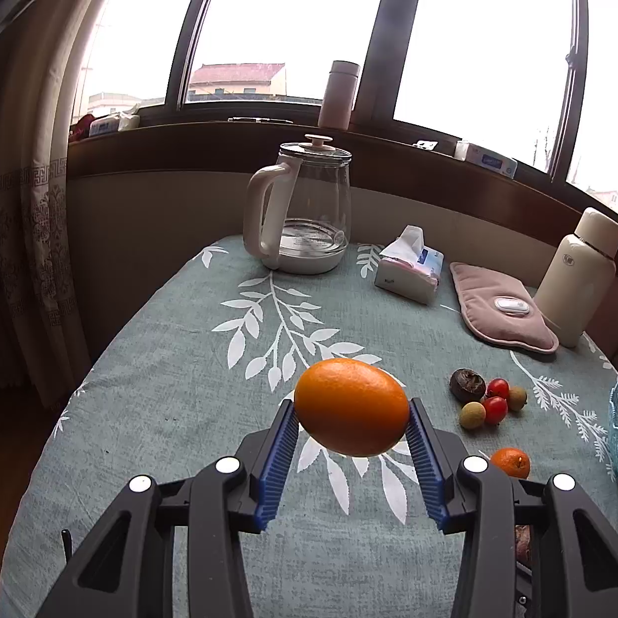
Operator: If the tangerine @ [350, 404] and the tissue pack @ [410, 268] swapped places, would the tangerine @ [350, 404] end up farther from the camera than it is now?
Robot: Yes.
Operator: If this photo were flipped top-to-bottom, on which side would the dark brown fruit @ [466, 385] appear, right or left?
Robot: Right.
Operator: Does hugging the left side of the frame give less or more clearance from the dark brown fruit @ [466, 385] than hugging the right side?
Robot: More.
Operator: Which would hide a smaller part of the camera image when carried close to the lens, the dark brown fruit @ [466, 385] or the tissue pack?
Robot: The dark brown fruit.
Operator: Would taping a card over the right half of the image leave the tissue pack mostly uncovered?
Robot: No.
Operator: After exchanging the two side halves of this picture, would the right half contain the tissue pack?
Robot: No.
